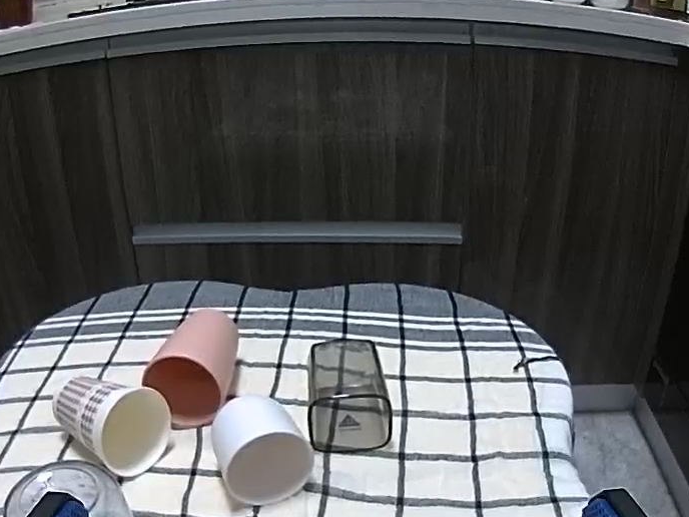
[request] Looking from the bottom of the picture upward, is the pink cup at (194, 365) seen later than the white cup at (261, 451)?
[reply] yes
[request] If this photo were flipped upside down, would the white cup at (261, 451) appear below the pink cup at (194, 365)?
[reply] no
